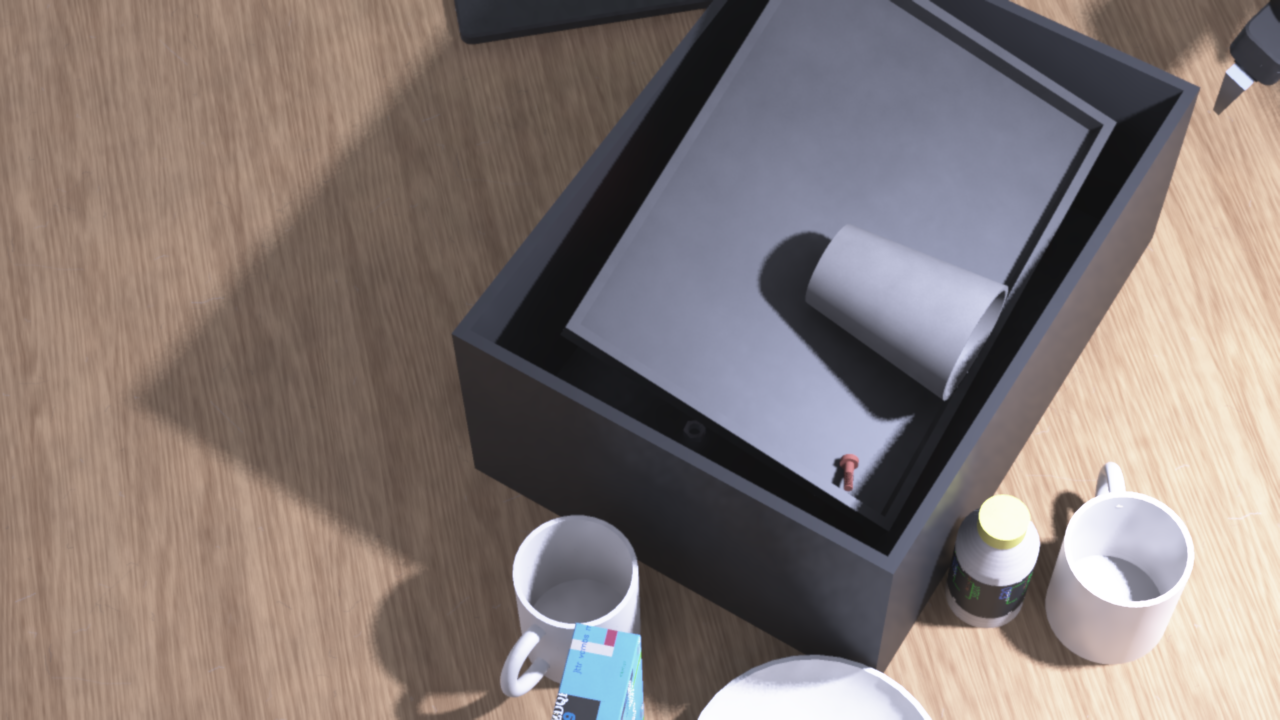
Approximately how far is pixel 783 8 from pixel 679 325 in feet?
0.731

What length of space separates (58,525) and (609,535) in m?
0.375

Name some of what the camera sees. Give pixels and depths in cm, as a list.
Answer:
- mug (568,590): 143.0 cm

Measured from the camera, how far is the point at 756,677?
1.365 meters

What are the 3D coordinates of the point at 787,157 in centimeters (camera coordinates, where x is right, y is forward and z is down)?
(9.3, 141.3, -12.8)

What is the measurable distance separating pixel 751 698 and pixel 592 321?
25.0 cm

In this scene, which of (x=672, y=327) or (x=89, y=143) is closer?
(x=672, y=327)

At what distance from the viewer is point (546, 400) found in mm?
1333

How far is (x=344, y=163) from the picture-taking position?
161.1 centimetres

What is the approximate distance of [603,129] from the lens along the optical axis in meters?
1.622

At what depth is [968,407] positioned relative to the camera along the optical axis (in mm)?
1495

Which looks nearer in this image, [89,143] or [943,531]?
[943,531]

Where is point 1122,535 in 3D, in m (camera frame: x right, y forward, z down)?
(0.303, 1.409, 0.110)

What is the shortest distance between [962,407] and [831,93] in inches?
9.12

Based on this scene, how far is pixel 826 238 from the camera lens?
1407 mm

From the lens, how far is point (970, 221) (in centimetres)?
142.9

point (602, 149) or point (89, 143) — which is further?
point (89, 143)

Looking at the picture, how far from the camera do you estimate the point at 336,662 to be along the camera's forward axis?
4.633ft
